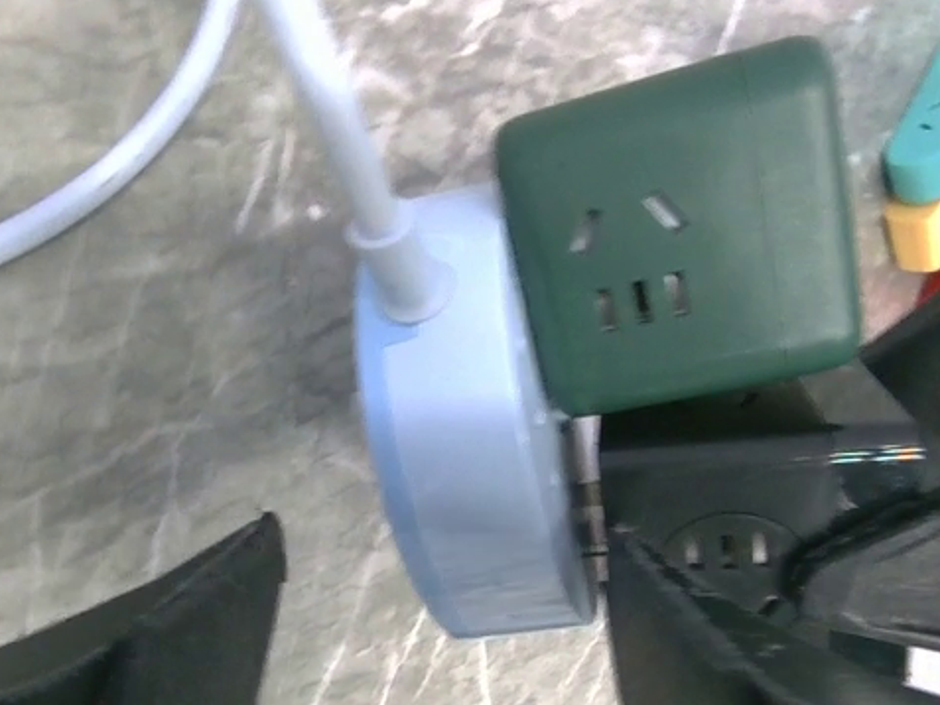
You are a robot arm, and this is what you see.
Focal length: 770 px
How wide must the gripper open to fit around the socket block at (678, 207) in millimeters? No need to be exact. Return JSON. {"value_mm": 55}
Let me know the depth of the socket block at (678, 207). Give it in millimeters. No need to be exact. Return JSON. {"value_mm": 125}
